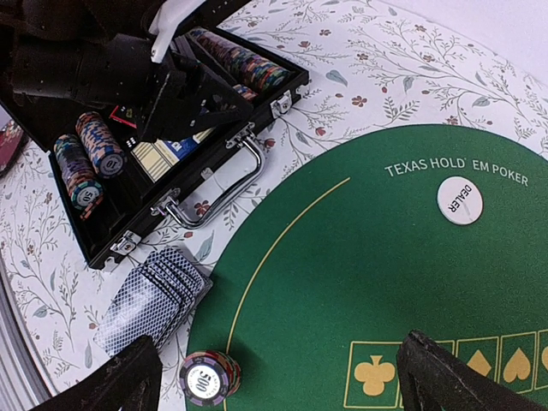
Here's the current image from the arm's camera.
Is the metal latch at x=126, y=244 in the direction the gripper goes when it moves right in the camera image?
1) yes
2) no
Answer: 2
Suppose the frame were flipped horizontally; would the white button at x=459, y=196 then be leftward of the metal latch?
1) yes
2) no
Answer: 1
